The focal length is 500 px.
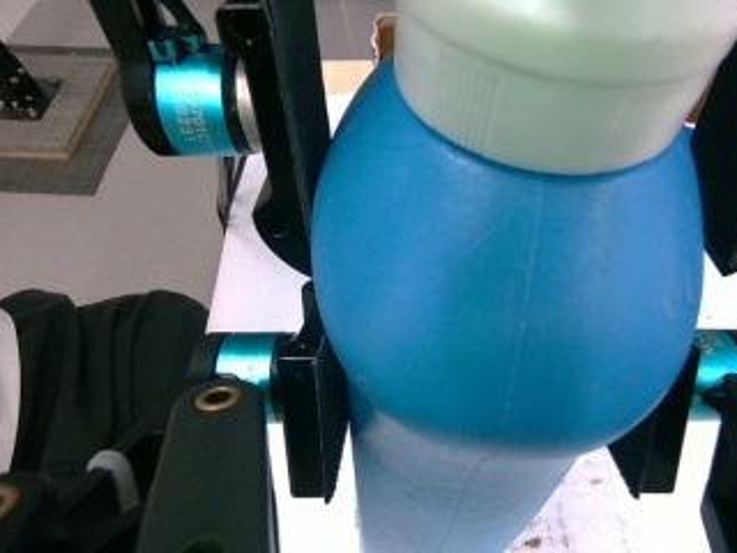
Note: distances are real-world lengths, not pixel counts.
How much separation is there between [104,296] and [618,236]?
1.385 m

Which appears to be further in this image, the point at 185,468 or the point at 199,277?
the point at 199,277

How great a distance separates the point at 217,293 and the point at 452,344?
40.2 centimetres

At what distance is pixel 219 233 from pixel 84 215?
1.269 ft

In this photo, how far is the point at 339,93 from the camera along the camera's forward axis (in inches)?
22.30

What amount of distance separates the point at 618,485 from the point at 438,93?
36.7 cm

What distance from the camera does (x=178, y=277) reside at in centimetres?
127.8

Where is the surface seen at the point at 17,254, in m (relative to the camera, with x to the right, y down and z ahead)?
(-0.891, -0.056, 1.352)

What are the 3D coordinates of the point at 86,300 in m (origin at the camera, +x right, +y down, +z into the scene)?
(-0.673, 0.058, 1.260)

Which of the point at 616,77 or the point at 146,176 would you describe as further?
the point at 146,176

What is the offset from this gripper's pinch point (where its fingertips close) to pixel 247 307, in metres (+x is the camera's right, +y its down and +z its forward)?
(-0.116, 0.019, 0.309)

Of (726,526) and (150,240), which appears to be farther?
(150,240)

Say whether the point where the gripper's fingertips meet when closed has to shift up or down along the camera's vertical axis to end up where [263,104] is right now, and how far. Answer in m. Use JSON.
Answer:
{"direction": "up", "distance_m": 0.030}

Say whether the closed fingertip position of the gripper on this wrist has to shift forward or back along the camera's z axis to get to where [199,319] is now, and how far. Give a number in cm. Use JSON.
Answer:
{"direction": "forward", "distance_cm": 38.4}

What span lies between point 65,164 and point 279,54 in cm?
171.6

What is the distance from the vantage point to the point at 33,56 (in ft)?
5.857

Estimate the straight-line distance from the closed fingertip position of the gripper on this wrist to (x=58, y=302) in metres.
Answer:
0.438

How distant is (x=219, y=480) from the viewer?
0.051 meters

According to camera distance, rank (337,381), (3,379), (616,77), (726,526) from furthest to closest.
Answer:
(3,379) > (337,381) > (726,526) > (616,77)

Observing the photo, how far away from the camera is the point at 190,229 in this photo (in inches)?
53.58

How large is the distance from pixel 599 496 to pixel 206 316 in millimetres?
376

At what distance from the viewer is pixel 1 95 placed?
5.219ft

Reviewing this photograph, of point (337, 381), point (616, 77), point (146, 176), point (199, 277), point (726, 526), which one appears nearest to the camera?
point (616, 77)

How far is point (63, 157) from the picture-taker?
1.535 metres

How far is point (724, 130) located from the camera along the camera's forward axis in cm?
7.7

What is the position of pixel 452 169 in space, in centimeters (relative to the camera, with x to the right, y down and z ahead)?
(0.8, -1.0, 4.7)

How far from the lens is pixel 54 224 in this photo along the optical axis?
1.400 m
